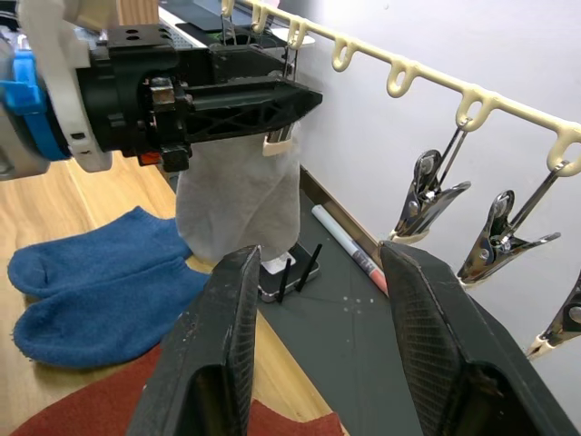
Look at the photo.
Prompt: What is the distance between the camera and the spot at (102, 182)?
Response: It's about 428 mm away.

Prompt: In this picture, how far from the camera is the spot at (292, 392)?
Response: The spot at (292, 392) sits about 284 mm away.

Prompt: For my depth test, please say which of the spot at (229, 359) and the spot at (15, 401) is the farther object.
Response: Looks like the spot at (15, 401).

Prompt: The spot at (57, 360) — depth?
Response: Around 254 mm.

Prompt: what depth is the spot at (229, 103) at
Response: 158 mm.

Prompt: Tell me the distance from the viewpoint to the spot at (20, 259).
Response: 301 mm.

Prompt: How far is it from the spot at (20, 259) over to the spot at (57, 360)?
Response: Somewhere around 105 mm.

